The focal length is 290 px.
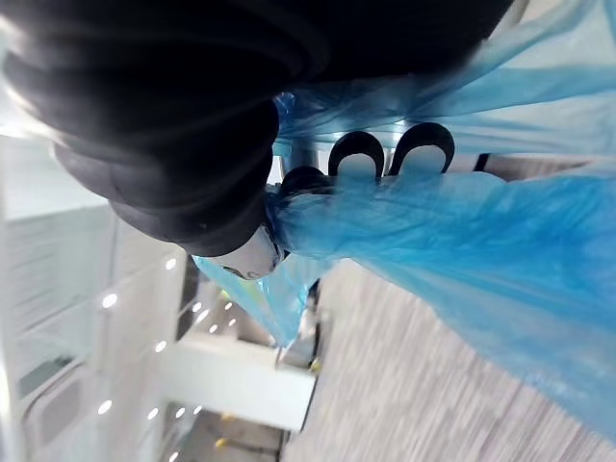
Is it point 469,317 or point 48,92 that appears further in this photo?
point 469,317

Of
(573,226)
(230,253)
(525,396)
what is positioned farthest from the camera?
(525,396)

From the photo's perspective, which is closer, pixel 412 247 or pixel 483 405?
pixel 412 247

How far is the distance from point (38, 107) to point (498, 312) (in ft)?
0.473

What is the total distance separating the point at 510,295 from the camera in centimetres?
10.9

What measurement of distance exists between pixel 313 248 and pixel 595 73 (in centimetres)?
22.1

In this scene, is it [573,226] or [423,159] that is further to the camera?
[573,226]

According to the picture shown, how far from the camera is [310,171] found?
102mm

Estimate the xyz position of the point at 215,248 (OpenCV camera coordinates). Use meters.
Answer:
(-0.023, 0.002, 0.079)

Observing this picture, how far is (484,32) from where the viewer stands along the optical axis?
8.1cm

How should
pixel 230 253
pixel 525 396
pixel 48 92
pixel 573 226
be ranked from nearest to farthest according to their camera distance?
pixel 48 92 < pixel 230 253 < pixel 573 226 < pixel 525 396

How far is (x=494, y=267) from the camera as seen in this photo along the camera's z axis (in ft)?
0.342

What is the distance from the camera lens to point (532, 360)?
122 mm

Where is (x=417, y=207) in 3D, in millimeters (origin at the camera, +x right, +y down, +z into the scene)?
(39, -11, 97)

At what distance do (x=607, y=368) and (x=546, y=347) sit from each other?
0.030 meters

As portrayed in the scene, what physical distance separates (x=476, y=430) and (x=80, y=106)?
4.051ft

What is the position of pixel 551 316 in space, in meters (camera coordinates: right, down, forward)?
(0.098, 0.029, 0.112)

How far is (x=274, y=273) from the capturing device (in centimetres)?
12.1

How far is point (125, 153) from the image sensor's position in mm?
46

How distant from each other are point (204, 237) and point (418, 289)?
0.273 ft

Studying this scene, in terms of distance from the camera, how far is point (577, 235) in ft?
0.376

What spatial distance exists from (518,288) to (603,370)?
10.2 centimetres

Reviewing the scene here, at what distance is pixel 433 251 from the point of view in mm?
102
